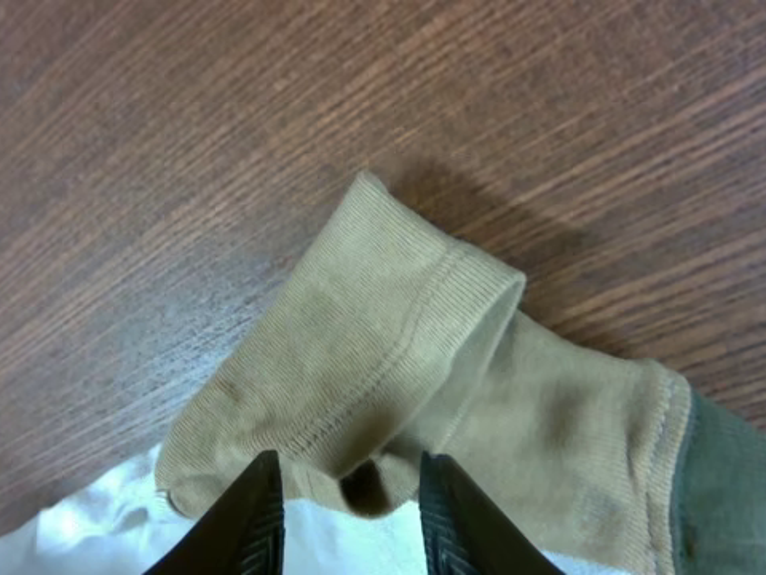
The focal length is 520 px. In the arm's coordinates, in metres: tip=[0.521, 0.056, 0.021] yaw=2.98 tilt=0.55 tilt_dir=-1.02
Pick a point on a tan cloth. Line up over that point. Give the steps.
Tan cloth: at (394, 364)
Where the gripper would land: (399, 442)
Offset right in the image: about -0.001 m
Offset up in the image: about 0.017 m
Image right, in the arm's axes = (cos(yaw), sin(yaw)) = (cos(2.98), sin(2.98)) = (-0.987, 0.161)
Image up, in the arm's axes = (-sin(yaw), cos(yaw)) = (-0.161, -0.987)
Move = offset right * image right + offset up * image up = -0.001 * (-0.987, 0.161) + 0.017 * (-0.161, -0.987) = (-0.002, -0.017) m
Goal = tip + move = (0.521, 0.056) + (-0.002, -0.017) = (0.519, 0.039) m
Length of the move = sqrt((-0.002)^2 + (-0.017)^2) = 0.017 m
Lined up already (within 0.02 m)? 0.017 < 0.02, so yes
